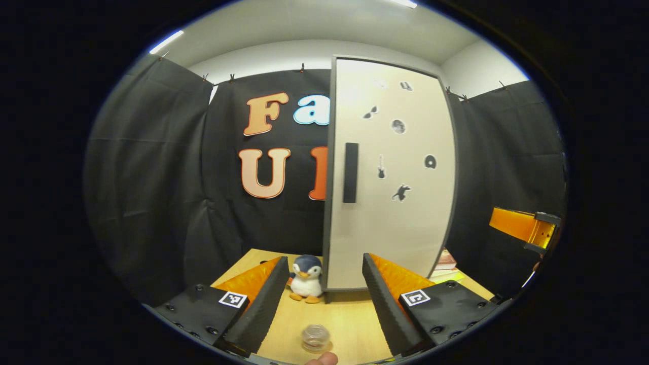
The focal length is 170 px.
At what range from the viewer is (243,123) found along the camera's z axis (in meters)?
0.863

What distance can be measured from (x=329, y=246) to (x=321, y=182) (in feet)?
1.654

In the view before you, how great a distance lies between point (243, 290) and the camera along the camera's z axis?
75mm

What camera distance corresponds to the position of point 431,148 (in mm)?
371

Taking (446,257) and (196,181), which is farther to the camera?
(196,181)

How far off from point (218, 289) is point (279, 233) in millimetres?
906

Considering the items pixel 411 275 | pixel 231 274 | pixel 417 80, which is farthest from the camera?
pixel 231 274

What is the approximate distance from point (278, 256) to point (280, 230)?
0.181 meters

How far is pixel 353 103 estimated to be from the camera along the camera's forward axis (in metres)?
0.363

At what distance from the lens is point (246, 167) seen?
34.48 inches

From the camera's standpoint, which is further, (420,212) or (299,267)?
(299,267)

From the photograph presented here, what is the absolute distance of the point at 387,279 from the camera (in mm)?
94

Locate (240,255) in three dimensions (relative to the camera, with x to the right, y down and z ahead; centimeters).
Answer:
(-63.7, 57.7, 96.8)

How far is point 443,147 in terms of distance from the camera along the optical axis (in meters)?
0.369

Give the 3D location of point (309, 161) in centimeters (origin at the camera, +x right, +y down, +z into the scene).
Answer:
(-10.0, -14.2, 86.4)

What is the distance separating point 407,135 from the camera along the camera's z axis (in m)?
0.368

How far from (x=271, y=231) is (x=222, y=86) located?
4.097 feet

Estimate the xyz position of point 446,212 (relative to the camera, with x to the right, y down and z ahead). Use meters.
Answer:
(0.355, 0.090, 0.386)

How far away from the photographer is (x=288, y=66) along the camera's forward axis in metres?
0.857

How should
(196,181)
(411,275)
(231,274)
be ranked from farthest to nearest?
1. (196,181)
2. (231,274)
3. (411,275)

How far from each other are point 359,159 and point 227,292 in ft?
1.207

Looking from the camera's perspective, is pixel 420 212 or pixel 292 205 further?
pixel 292 205

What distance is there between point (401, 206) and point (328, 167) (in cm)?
21.5
